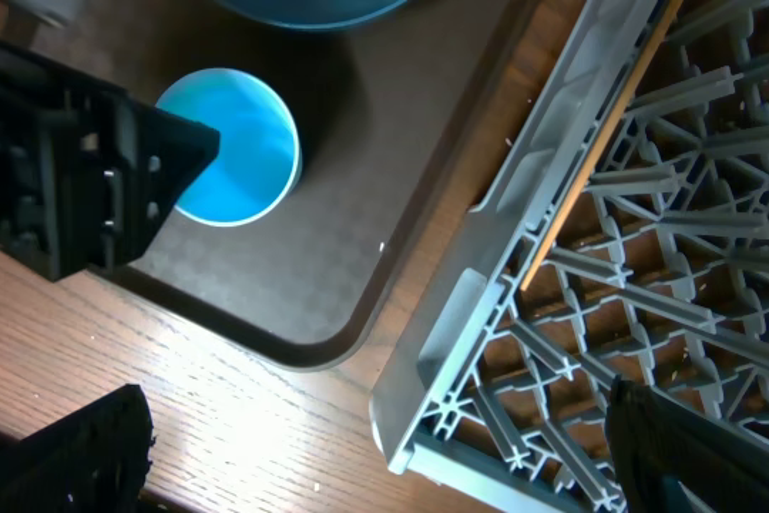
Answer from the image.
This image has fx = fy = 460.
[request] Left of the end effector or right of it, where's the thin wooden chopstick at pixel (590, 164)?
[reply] Right
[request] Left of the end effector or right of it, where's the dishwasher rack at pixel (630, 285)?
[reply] Right
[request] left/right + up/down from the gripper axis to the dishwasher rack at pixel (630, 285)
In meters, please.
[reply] Right 0.170 meters, down 0.073 meters
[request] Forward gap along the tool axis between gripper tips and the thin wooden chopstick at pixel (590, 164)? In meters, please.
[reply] 0.151 meters
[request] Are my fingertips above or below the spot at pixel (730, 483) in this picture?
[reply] Above
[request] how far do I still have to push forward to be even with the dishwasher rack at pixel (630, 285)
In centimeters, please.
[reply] 19.5 centimeters
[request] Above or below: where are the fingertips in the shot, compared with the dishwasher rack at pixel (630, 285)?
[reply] Below
